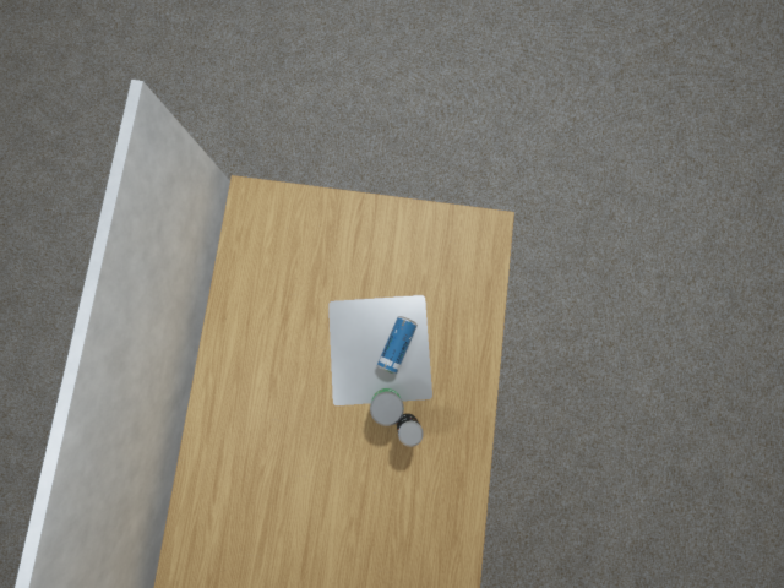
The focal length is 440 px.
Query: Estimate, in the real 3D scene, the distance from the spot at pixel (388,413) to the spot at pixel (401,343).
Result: 7 in
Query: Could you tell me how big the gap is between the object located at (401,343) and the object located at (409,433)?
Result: 4 in
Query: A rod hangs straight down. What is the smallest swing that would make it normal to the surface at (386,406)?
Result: 0 degrees
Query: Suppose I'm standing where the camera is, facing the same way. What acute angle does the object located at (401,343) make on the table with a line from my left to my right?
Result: 67 degrees
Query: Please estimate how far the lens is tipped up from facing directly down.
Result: 8 degrees
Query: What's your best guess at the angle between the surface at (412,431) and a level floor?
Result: 1 degree
